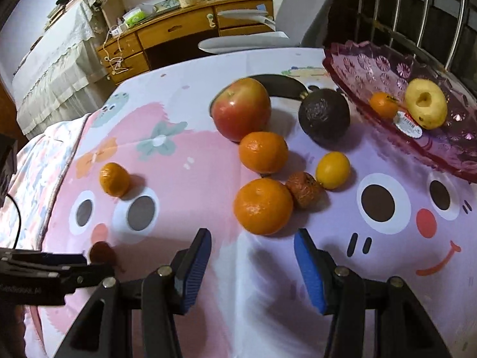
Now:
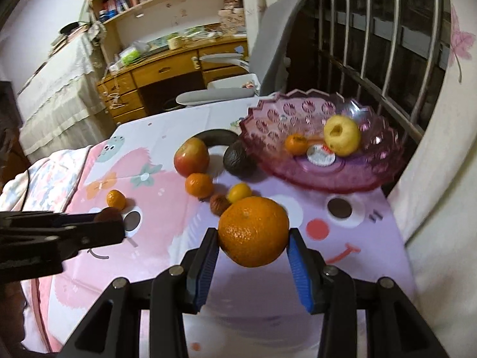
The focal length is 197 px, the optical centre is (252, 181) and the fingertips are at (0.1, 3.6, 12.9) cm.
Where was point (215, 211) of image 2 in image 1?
[298, 193]
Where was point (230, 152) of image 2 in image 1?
[312, 102]
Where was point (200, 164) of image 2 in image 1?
[260, 118]
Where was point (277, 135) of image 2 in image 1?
[358, 90]
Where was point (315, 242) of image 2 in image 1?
[425, 240]
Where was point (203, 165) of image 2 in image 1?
[263, 120]
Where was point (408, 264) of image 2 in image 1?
out of view
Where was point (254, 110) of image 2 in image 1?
[332, 53]
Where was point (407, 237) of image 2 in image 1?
out of view
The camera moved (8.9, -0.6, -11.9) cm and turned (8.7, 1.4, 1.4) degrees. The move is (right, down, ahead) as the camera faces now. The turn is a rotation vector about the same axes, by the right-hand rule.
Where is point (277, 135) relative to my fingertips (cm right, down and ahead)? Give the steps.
Match in image 1: (358, 90)
Lens distortion: too large to triangulate
Depth by eye: about 35.9 cm
Right of the camera: about 4.7 cm
Down from the camera: about -8.5 cm
From the fingertips = (right, down, depth) - fingertips = (4.7, -8.5, 35.9) - (0.1, 3.6, 12.9) = (4.6, -12.1, 23.0) cm
If I closed now, would that point be between the fingertips? no
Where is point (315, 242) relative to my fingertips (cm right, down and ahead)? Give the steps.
Match in image 1: (425, 240)
Lens distortion: too large to triangulate
Depth by eye: about 24.5 cm
Right of the camera: about 8.4 cm
Down from the camera: about 8.2 cm
From the fingertips = (right, down, depth) - fingertips = (8.4, 8.2, 24.5) - (0.1, 3.6, 12.9) = (8.3, 4.6, 11.6) cm
If I closed now, would that point be between the fingertips? no
